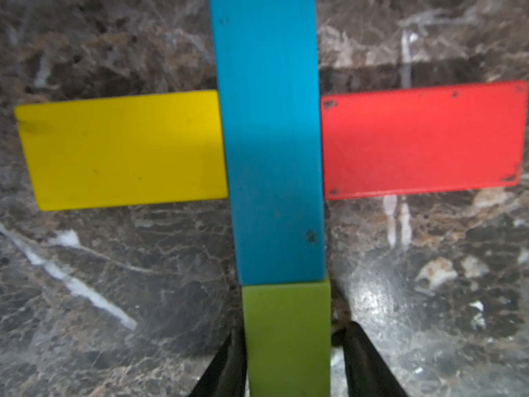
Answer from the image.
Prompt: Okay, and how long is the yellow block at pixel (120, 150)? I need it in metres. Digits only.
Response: 0.060

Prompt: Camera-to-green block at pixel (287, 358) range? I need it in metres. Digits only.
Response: 0.081

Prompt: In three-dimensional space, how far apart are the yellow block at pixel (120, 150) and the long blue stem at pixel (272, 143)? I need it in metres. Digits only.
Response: 0.045

